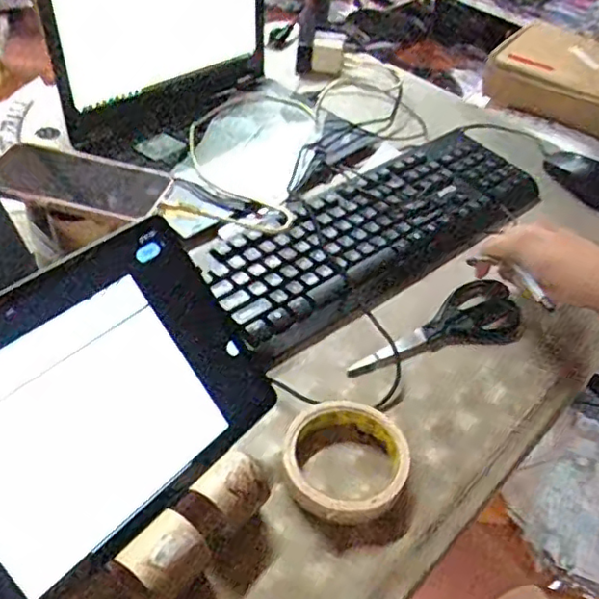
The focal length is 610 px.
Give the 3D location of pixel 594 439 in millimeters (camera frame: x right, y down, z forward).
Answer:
(634, 301, 1319)

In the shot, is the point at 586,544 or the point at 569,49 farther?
the point at 586,544

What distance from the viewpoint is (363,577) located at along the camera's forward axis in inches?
15.98

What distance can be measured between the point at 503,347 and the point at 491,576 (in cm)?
82.8

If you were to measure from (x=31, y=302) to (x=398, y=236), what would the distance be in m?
0.385

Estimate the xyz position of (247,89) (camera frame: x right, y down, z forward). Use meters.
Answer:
(-0.072, -0.294, 0.860)

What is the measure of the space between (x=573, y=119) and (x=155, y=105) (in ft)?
2.260

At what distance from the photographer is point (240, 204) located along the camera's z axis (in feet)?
2.260

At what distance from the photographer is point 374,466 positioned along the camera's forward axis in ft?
1.548

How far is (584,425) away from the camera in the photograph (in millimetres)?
1326

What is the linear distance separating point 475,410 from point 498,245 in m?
0.158

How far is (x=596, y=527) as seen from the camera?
1.251 m

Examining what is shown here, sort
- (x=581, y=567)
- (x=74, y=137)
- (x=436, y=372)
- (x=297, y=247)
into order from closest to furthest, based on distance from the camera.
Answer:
1. (x=436, y=372)
2. (x=297, y=247)
3. (x=74, y=137)
4. (x=581, y=567)

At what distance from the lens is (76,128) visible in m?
0.743

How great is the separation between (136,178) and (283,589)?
345mm

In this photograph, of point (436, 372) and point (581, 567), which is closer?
point (436, 372)

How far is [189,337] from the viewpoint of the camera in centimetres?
42.9

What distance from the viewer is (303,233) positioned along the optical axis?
627 mm

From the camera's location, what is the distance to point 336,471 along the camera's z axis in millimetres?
463

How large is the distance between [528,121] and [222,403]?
0.821 m

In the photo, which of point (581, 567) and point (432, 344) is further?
point (581, 567)

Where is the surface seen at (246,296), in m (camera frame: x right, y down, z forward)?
(-0.049, -0.003, 0.560)

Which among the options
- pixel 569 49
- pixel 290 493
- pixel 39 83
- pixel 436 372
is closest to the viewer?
pixel 290 493
